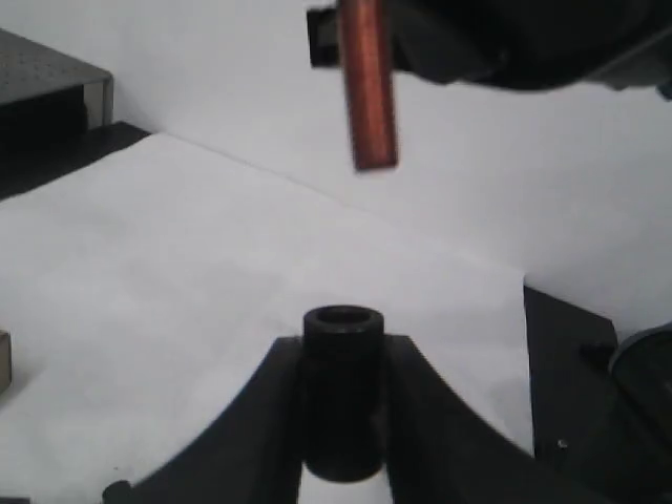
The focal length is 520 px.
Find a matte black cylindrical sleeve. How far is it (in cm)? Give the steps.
Pixel: (342, 405)
Opposite edges: (341, 305), (341, 482)
Apparent span = 482 - 305 = 177 px
True span ≈ 3.6 cm
Depth = focal length * true span / apparent span = 520 * 3.6 / 177 = 10.6 cm
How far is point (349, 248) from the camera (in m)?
0.632
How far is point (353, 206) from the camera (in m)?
0.709
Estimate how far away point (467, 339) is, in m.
0.549
